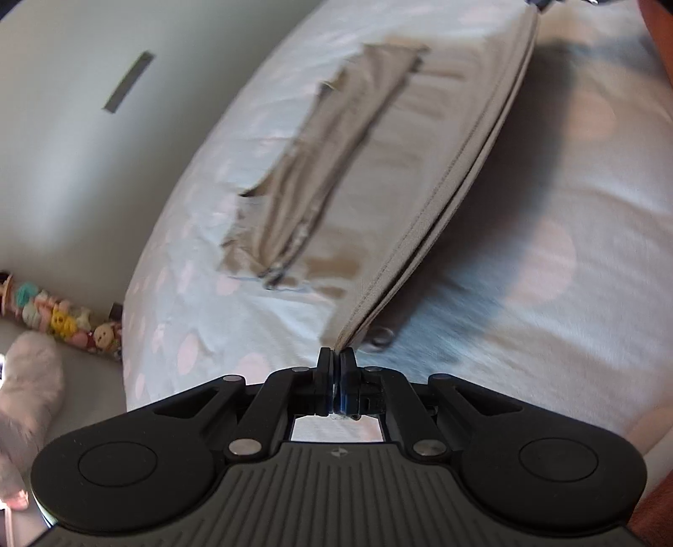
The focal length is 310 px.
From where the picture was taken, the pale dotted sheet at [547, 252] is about 0.179 metres away.
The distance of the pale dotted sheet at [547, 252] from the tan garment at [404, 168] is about 0.164 metres.
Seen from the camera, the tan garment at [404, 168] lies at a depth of 0.290 metres.
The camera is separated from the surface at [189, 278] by 0.548 metres.
